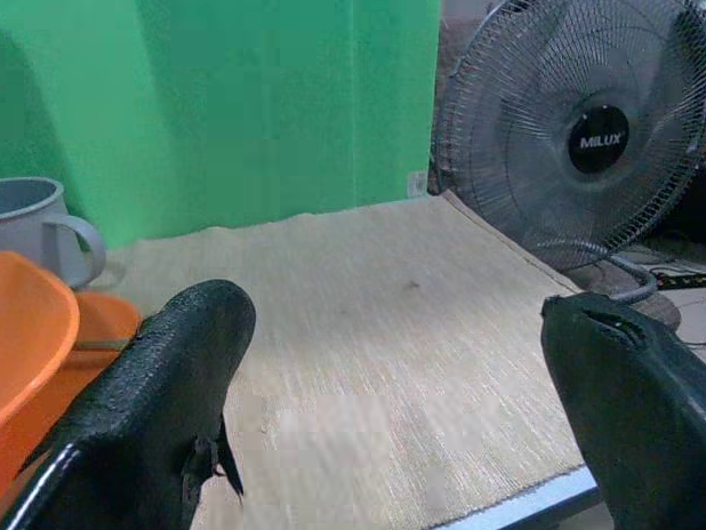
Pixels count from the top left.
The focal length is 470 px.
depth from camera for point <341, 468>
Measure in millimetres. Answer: Roughly 226 mm from the viewpoint.
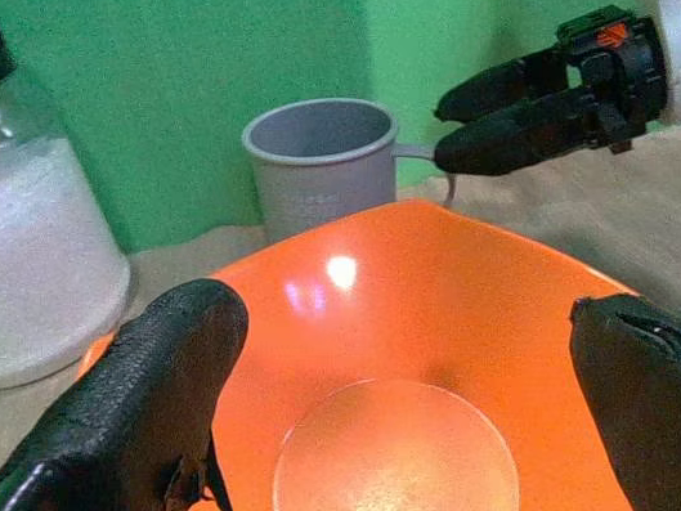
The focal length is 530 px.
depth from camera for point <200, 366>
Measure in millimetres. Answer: Roughly 80 mm from the viewpoint.
